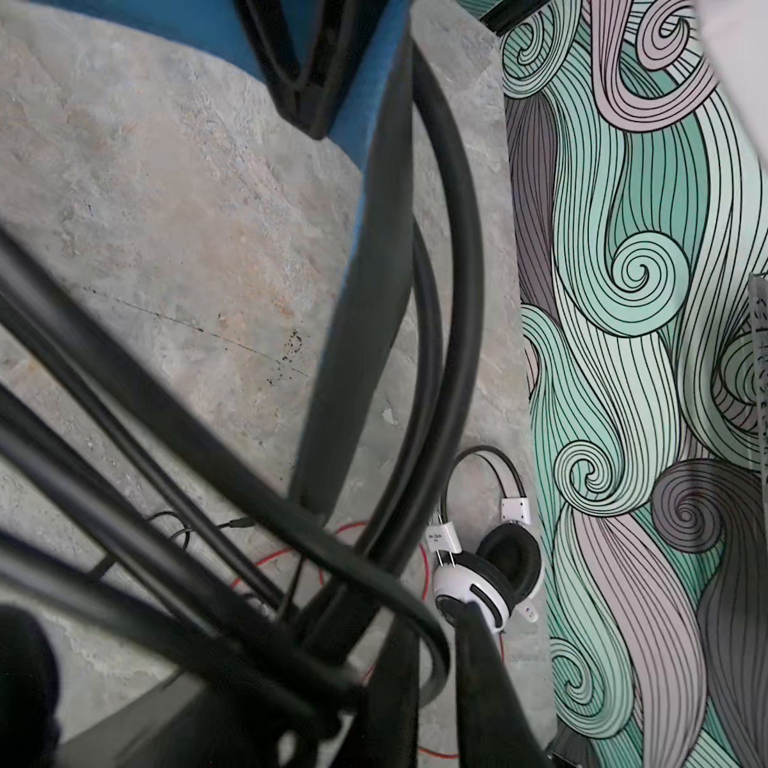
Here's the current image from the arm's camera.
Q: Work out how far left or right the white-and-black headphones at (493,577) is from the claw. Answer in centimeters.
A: 7.0 to the right
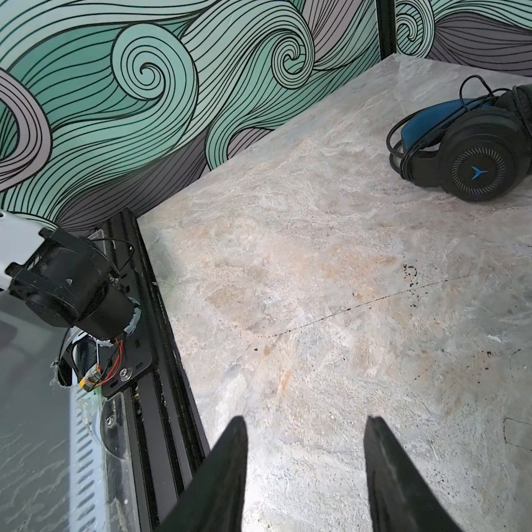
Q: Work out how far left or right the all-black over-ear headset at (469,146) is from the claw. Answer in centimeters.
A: 19.0 to the right
